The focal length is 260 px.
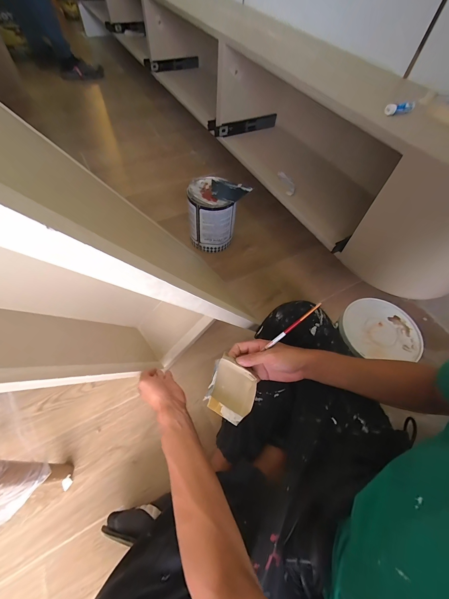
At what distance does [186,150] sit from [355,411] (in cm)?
123.0

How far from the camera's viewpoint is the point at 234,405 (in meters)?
0.418

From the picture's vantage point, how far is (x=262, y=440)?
1.809 ft

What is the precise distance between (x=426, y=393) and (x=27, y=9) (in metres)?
2.548

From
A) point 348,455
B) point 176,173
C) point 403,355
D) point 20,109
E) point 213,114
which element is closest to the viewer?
point 348,455

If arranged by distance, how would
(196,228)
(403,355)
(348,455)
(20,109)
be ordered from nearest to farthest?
(348,455) < (403,355) < (196,228) < (20,109)

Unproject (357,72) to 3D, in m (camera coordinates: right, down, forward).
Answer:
(0.364, -0.624, 0.700)

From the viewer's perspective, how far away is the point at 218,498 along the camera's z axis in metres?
0.380

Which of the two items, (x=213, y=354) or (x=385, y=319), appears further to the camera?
(x=213, y=354)

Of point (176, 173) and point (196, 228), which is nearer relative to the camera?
point (196, 228)

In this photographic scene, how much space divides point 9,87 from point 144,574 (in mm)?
2062

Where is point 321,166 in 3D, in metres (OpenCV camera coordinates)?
(0.368, -0.508, 0.973)

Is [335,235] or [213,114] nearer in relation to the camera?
[335,235]

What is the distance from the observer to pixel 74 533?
1.702ft

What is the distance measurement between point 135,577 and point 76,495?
269mm

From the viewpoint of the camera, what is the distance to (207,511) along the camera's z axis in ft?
1.162

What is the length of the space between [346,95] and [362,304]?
26.98 inches

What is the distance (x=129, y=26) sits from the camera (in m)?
1.489

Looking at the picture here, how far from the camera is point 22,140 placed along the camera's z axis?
12.15 inches

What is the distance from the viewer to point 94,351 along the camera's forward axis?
24.13 inches

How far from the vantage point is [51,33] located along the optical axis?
1502 millimetres

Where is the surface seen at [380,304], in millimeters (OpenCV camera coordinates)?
(376, 11, 613)

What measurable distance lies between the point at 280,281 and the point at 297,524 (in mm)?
661
